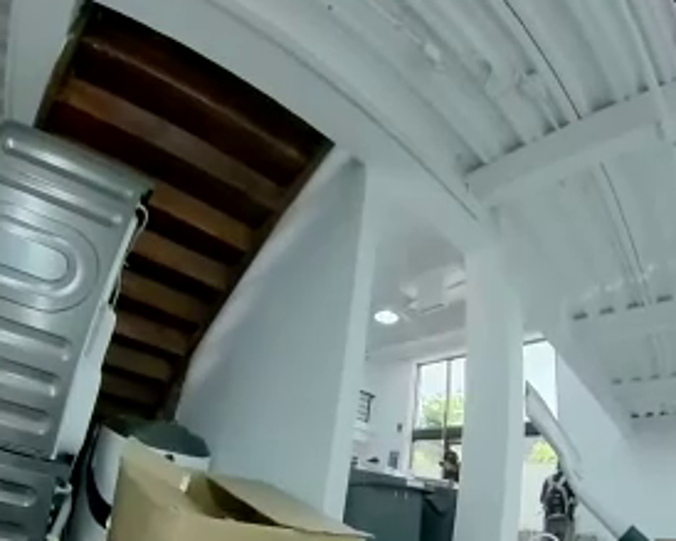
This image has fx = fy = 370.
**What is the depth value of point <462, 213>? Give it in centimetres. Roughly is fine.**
198 centimetres

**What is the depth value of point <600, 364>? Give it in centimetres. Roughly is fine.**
374 centimetres

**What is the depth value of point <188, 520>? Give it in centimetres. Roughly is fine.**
55 centimetres

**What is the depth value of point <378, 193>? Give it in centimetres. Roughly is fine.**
180 centimetres

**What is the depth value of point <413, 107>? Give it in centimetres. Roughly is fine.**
180 centimetres

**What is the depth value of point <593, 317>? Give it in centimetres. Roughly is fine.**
305 centimetres

